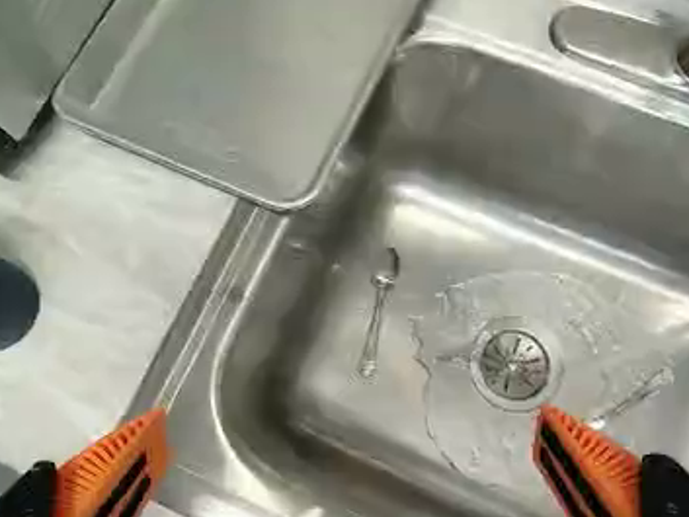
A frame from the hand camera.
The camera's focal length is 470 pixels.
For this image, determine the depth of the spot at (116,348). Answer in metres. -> 0.353 m.
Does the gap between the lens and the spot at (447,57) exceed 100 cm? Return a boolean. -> False
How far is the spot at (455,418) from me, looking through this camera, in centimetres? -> I'd estimate 54.0 cm.
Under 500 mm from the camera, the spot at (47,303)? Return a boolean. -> True
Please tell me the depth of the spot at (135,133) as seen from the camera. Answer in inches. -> Somewhere near 16.1 in.
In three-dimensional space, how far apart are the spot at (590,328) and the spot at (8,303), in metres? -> 0.593 m
